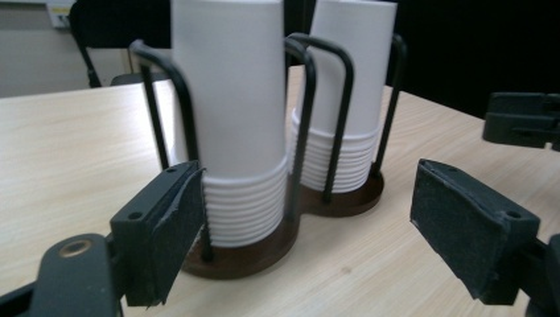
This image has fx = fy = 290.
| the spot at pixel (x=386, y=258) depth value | 8.0in. |
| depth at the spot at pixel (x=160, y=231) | 2.7in. |
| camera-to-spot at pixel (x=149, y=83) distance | 6.8in. |
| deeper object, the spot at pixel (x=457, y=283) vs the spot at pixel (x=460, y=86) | The spot at pixel (x=460, y=86). |
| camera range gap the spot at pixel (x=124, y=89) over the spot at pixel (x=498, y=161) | 4.4in. |
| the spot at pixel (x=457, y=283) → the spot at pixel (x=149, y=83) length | 9.2in. |
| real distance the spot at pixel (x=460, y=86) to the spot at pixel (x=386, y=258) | 42.5in. |
